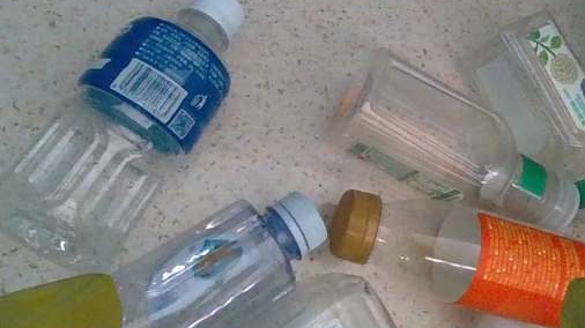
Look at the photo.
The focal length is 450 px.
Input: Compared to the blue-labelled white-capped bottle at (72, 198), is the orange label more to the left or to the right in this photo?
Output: right
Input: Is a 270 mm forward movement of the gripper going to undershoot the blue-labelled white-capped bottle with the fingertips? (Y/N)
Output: N
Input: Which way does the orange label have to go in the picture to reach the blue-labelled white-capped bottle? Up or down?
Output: up
